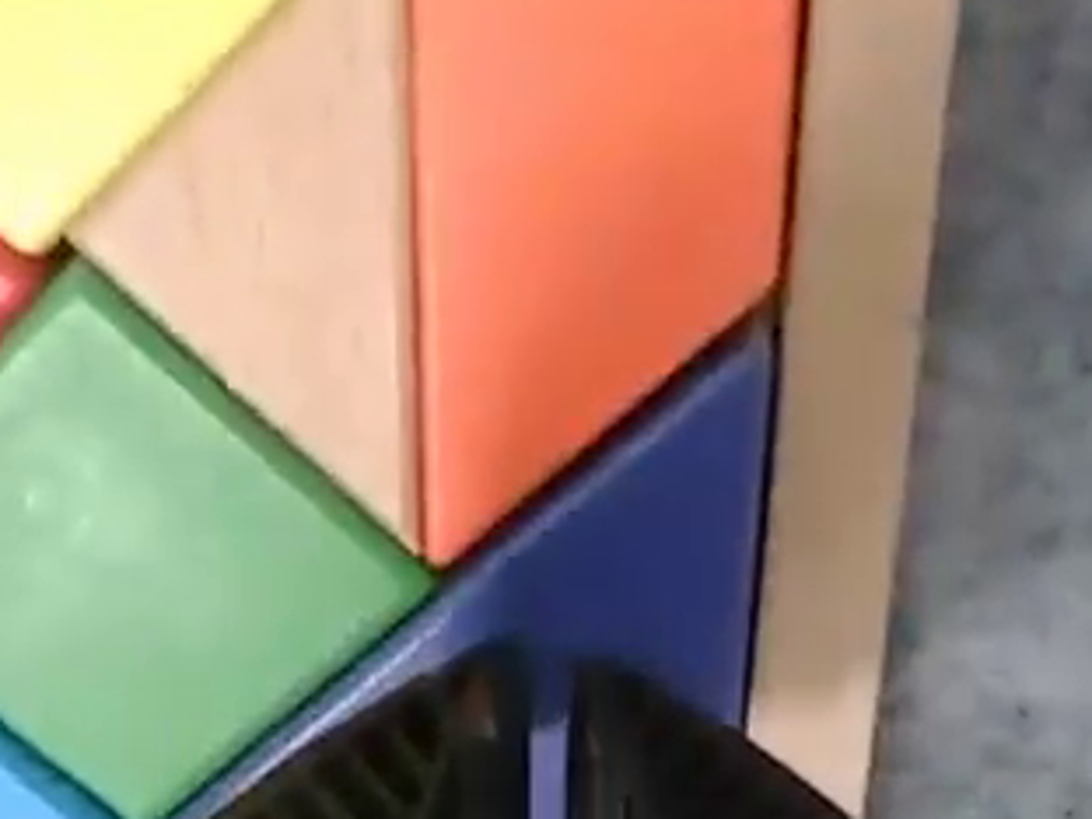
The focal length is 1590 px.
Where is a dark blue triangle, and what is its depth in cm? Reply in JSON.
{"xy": [656, 519], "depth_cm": 12.0}
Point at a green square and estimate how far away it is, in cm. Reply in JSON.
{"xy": [113, 533], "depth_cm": 12.0}
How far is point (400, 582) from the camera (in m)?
0.121
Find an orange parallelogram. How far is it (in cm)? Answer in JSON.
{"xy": [603, 57], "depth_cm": 10.6}
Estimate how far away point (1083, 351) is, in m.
0.123
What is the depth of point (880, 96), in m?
0.107
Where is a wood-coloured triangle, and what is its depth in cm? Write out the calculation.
Pixel: (288, 253)
Edge pixels: (74, 223), (407, 216)
Size in pixels = sqrt((407 - 74)^2 + (223 - 216)^2) = 333 px
True size: about 2.4 cm
Depth = focal length * true size / size in pixels = 1590 * 2.4 / 333 = 11.5 cm
